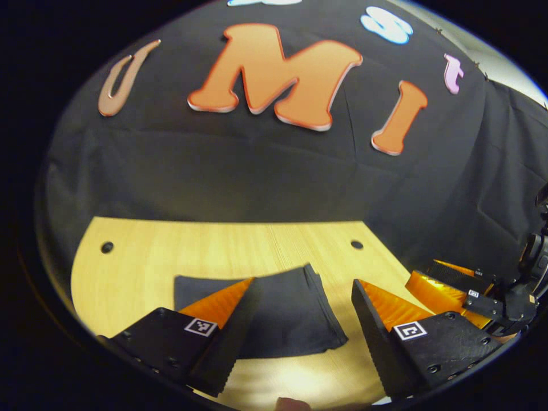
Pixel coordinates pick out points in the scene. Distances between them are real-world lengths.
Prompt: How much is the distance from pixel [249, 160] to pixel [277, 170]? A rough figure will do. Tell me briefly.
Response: approx 0.08 m

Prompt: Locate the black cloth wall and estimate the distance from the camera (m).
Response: [287, 170], 0.49 m

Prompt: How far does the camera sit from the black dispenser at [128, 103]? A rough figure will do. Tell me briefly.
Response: I can't see the black dispenser here.

